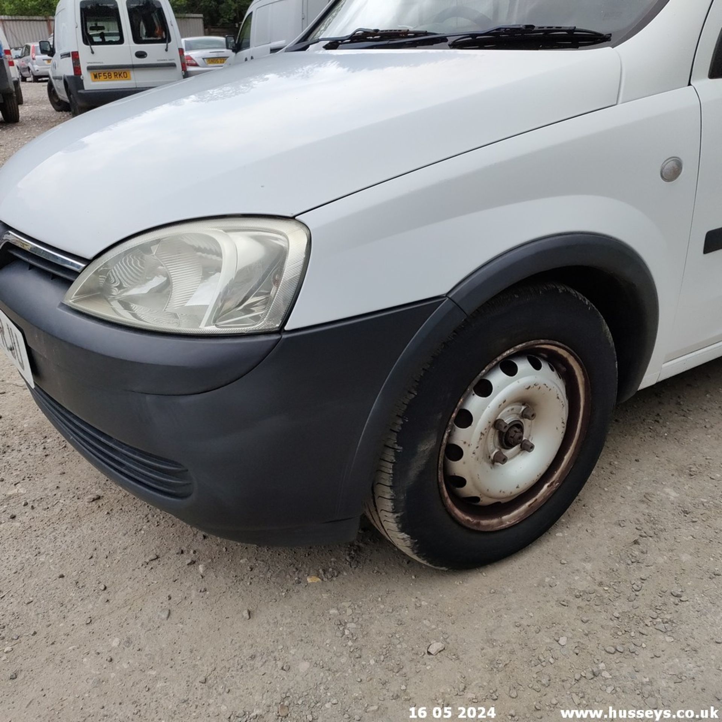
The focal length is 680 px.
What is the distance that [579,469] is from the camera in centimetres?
196

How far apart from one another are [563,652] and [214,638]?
2.82 feet

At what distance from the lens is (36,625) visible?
5.76ft

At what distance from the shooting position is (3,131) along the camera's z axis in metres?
9.91

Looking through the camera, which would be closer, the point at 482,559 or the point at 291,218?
the point at 291,218

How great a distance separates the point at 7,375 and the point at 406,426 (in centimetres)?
228

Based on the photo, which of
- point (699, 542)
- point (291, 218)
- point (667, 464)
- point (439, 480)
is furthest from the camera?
point (667, 464)

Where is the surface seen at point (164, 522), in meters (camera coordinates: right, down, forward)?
(-0.61, 0.50, 2.11)

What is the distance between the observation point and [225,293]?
4.42 ft

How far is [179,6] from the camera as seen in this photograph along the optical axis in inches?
1259

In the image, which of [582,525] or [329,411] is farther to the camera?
[582,525]

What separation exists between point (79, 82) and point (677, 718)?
10397 millimetres

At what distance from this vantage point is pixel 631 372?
1963 millimetres

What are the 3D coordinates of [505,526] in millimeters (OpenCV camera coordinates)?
(390, 448, 1843)

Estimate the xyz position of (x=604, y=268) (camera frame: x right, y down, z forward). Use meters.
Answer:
(0.60, -0.23, 1.67)

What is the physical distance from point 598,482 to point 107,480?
5.36ft

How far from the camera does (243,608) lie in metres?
1.80

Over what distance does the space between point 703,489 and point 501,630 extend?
36.5 inches

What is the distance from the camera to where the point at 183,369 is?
1317mm

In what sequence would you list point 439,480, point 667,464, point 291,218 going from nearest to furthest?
1. point 291,218
2. point 439,480
3. point 667,464

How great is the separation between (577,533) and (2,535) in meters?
1.73

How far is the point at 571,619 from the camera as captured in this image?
173cm

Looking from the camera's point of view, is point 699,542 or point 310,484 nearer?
point 310,484
